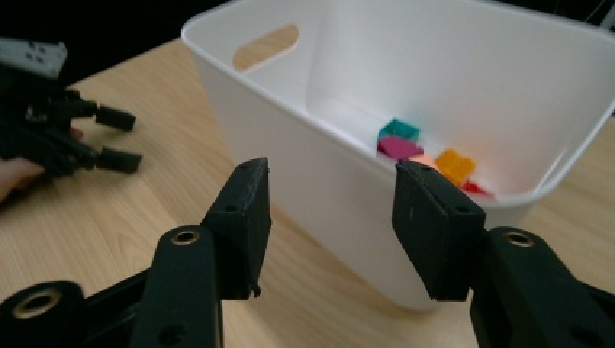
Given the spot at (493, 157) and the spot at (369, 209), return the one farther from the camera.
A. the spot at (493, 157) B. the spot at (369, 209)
A
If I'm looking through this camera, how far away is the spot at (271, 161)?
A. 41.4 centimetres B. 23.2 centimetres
B
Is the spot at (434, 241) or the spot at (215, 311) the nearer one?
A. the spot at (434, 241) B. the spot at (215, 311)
B
